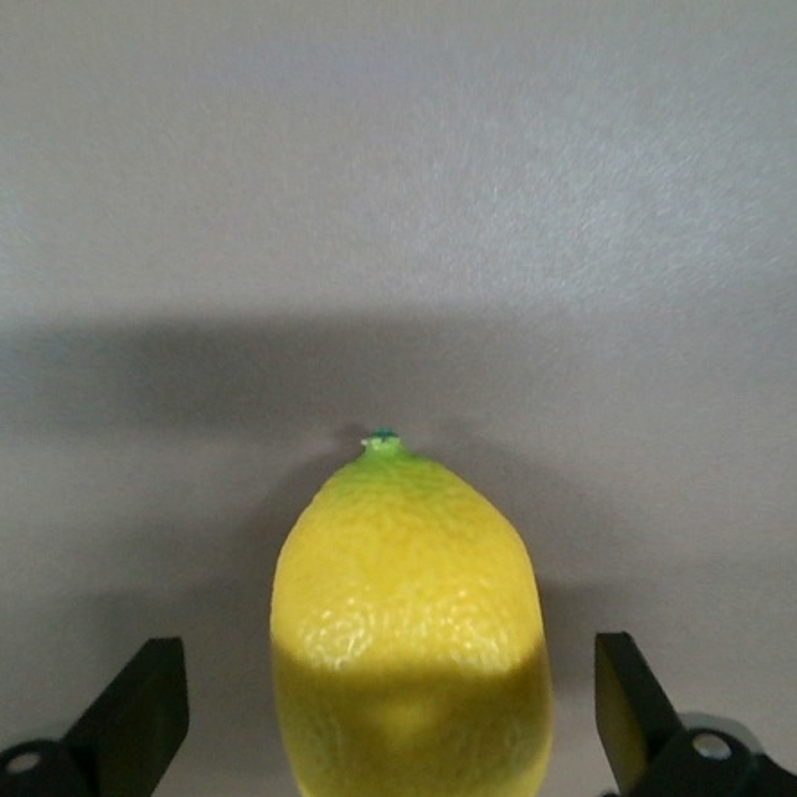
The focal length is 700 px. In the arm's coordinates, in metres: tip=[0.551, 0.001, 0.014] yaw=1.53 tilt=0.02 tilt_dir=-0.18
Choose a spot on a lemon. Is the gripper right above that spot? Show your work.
Lemon: pixel (411, 666)
Where the gripper would land: (391, 644)
Gap right in the picture ≈ 0.005 m
Gap up in the picture ≈ 0.015 m (as if seen from straight overhead; perspective puts the point's pixel below the landing spot)
Picture right, in the arm's axes = (cos(yaw), sin(yaw)) = (cos(1.53), sin(1.53)) = (0.041, 0.999)
Picture up, in the arm's axes = (-sin(yaw), cos(yaw)) = (-0.999, 0.041)
Move = gap right · picture right + gap up · picture up = 0.005 · (0.041, 0.999) + 0.015 · (-0.999, 0.041) = (-0.015, 0.006) m
Target = tip + move = (0.551, 0.001) + (-0.015, 0.006) = (0.536, 0.007) m
Distance to move = √((-0.015)² + 0.006²) = 0.016 m
Lined up (within 0.02 m)? 0.016 < 0.02, so yes
